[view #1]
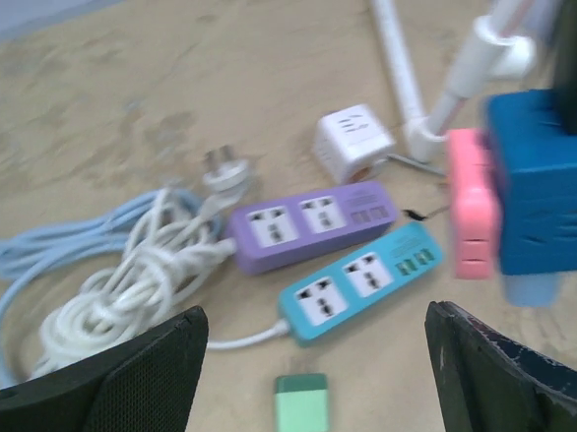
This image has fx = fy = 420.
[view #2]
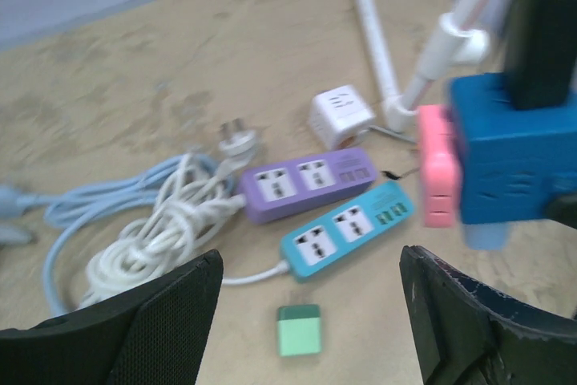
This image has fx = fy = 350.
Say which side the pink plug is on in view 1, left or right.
right
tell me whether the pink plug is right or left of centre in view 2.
right
